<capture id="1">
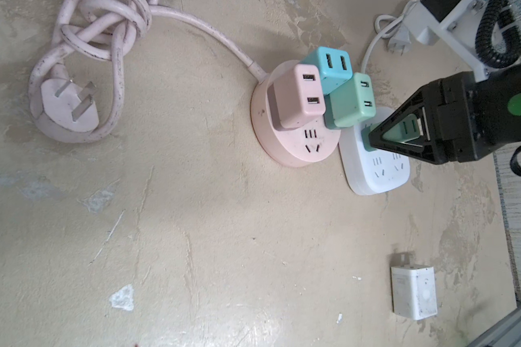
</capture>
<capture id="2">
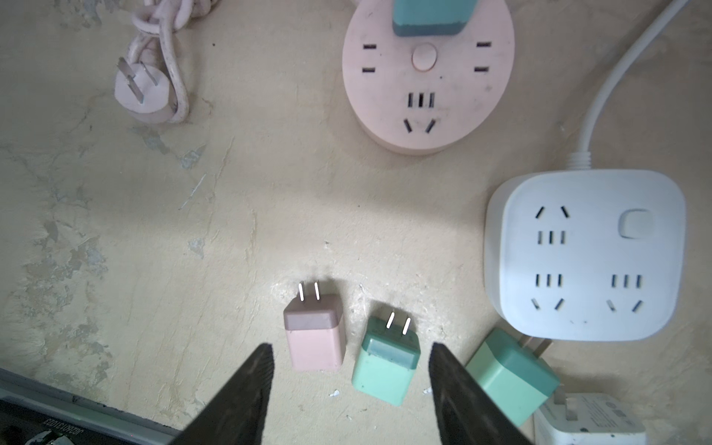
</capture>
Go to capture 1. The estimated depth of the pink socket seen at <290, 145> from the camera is 0.262 m.
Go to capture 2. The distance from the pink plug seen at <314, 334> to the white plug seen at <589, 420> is 0.191 m.
